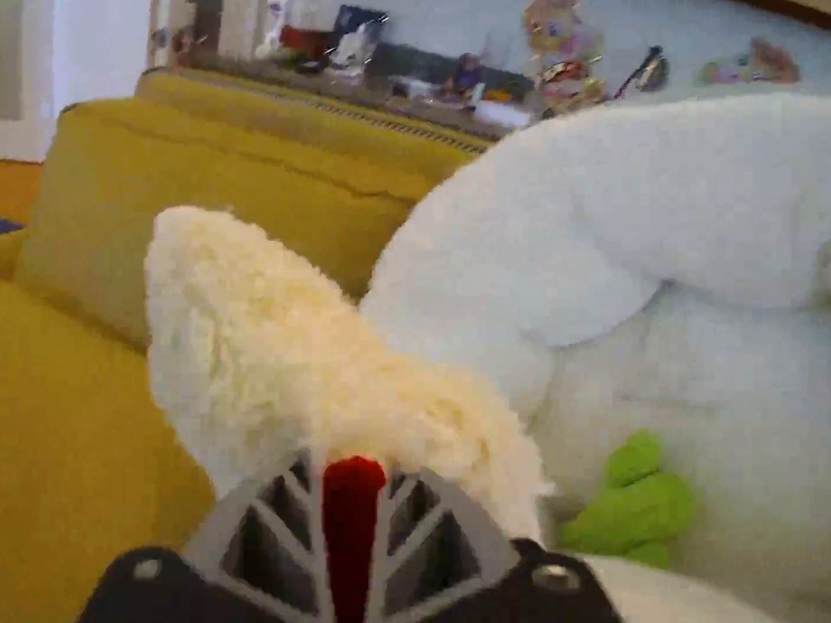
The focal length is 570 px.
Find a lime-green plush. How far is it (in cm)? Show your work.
Pixel: (643, 506)
Opposite edges: (601, 486), (674, 536)
Span in the image = √((674 - 601)² + (536 - 486)²) = 88 px
True span ≈ 5.5 cm
Depth = focal length · true span / span in the image = 570 · 5.5 / 88 = 35.6 cm
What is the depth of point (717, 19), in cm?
150.4
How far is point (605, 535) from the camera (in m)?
0.355
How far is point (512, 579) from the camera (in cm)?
7.5
